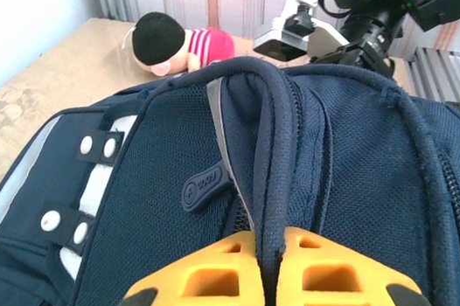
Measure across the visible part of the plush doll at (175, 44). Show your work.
Physical span ≈ 17.3 cm
Edges: (132, 44), (233, 44)
Span in the image = 233 - 132 = 101 px
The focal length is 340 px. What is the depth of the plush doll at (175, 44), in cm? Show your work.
Depth = focal length · physical span / span in the image = 340 · 17.3 / 101 = 58.2 cm
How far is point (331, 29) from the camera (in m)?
0.330
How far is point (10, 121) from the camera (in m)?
0.506
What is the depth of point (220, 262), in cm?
7.3
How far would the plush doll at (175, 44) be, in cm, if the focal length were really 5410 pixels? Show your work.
Depth = focal length · physical span / span in the image = 5410 · 17.3 / 101 = 926.7 cm
